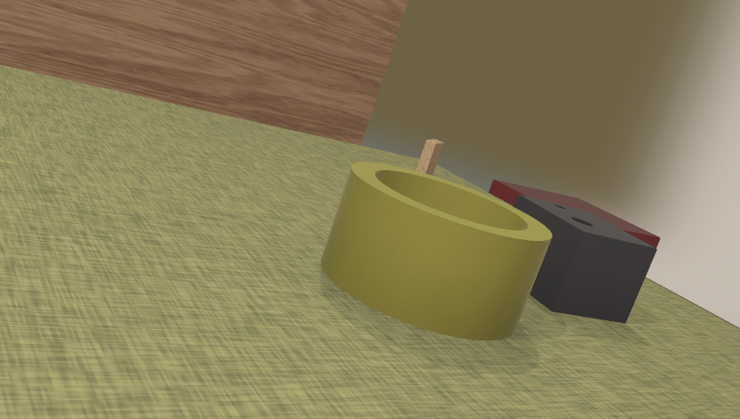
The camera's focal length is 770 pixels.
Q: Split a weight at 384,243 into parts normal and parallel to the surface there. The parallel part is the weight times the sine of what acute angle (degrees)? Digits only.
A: 90
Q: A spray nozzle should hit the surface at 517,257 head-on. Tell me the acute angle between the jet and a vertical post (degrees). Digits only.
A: 90
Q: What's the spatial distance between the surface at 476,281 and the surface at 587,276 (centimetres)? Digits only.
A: 11.7
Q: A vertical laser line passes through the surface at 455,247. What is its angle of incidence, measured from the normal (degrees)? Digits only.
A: 90
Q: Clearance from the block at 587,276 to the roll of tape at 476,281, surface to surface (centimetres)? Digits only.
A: 3.6
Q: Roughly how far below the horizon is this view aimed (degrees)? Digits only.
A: 13
